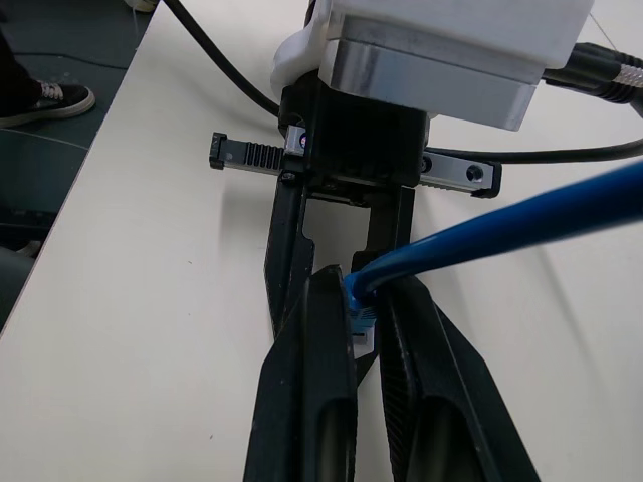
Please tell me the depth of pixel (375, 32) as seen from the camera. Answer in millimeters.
74mm

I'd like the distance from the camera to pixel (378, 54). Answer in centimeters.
8cm

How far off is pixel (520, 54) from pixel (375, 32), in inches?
1in

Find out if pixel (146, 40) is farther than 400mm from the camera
no

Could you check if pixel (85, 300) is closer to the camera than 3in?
no

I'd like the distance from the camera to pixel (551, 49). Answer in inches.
3in

